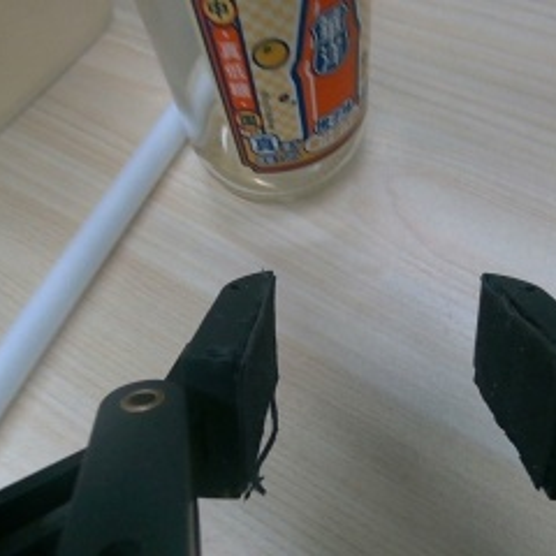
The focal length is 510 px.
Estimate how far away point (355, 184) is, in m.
0.182
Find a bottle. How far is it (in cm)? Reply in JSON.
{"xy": [262, 59], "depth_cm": 11.9}
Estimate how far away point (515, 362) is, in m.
0.083
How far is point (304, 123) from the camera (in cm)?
14.1
